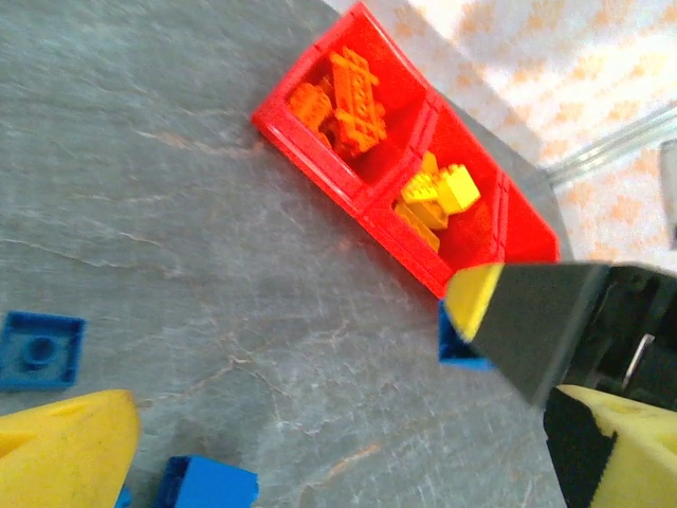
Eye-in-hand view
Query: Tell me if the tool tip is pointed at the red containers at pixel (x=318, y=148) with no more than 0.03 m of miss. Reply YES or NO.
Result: YES
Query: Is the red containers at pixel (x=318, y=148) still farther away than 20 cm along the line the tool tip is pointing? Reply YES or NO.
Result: YES
